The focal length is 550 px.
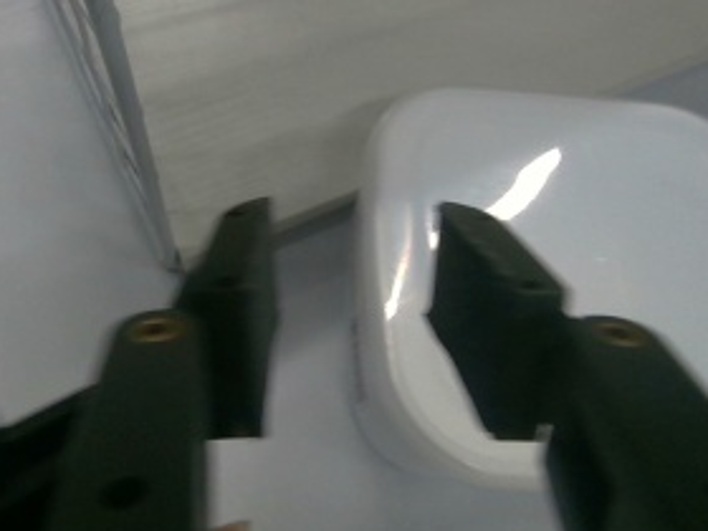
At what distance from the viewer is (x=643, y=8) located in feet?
0.913

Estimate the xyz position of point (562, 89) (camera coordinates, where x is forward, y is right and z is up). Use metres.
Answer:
(0.247, 0.092, 0.078)

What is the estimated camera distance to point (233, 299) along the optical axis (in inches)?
3.24

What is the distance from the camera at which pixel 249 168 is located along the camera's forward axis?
202 millimetres

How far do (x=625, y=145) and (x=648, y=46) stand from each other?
0.430ft

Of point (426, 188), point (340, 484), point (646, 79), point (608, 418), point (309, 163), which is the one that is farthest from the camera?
point (646, 79)

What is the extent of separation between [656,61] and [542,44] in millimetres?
57

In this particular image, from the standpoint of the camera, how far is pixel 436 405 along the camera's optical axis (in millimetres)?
131

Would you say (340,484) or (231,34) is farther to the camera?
(231,34)

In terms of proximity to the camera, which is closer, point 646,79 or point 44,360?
point 44,360

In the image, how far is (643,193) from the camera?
0.555 feet

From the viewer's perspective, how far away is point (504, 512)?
186mm

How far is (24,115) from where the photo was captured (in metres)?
0.206

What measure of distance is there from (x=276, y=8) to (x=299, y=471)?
7.40 inches

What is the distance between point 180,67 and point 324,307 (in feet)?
0.366

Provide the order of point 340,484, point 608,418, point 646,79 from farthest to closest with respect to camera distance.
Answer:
point 646,79
point 340,484
point 608,418

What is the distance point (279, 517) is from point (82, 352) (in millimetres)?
84

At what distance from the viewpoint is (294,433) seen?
18.2cm

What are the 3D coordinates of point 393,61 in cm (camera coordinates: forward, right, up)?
(23.5, 1.6, 8.7)

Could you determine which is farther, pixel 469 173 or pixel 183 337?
pixel 469 173

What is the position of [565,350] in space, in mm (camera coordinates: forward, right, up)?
(78, 29, -12)

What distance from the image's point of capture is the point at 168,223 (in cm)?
18.7

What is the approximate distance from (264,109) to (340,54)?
4.4 cm
